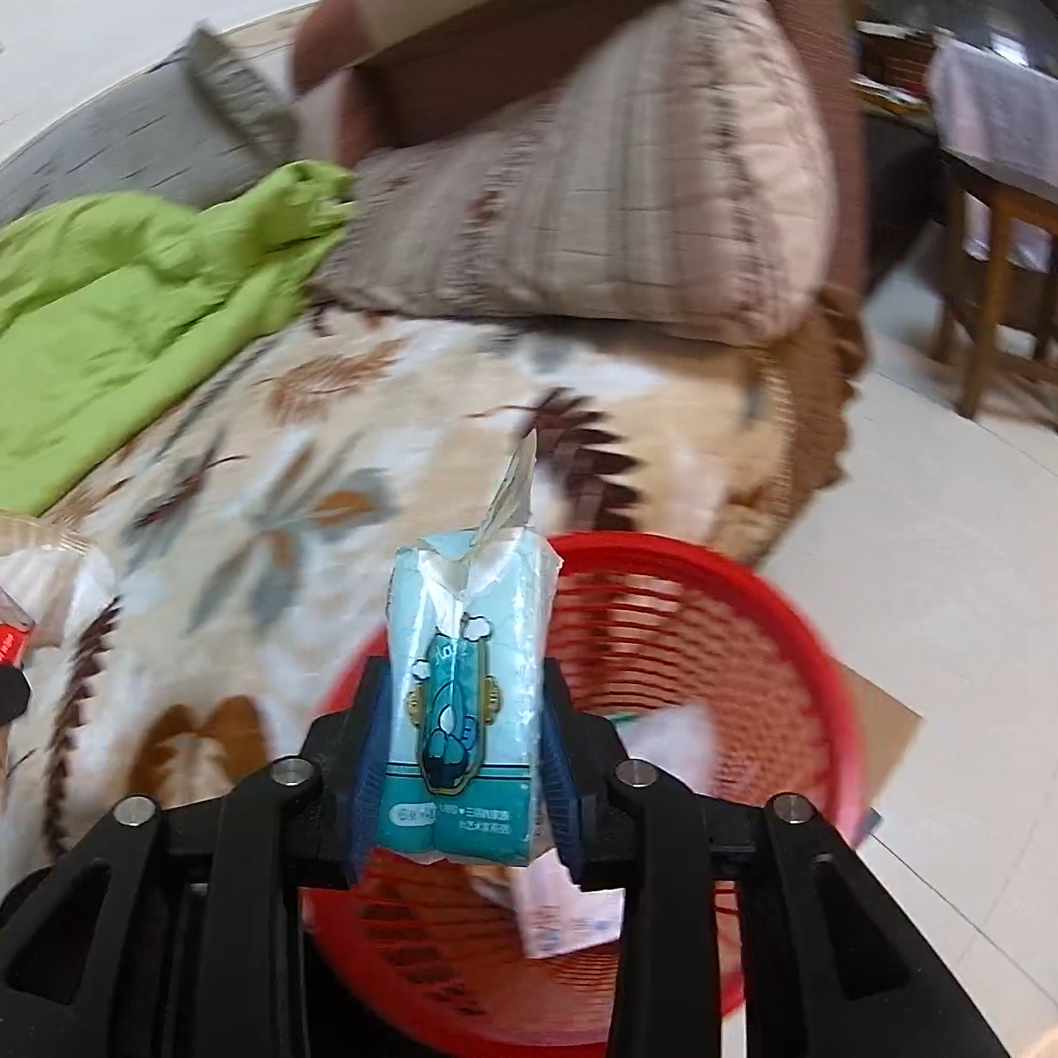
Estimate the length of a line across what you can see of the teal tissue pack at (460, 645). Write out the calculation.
True size ≈ 3.4 cm
Edges: (388, 639), (543, 652)
Size in pixels = sqrt((543 - 388)^2 + (652 - 639)^2) = 156 px
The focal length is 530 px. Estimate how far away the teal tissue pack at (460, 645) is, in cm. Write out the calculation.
Depth = focal length * true size / size in pixels = 530 * 3.4 / 156 = 11.6 cm
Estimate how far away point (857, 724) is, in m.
0.13
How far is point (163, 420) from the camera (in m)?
0.60
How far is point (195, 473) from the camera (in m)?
0.45
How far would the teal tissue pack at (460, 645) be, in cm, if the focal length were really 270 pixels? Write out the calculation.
Depth = focal length * true size / size in pixels = 270 * 3.4 / 156 = 5.9 cm
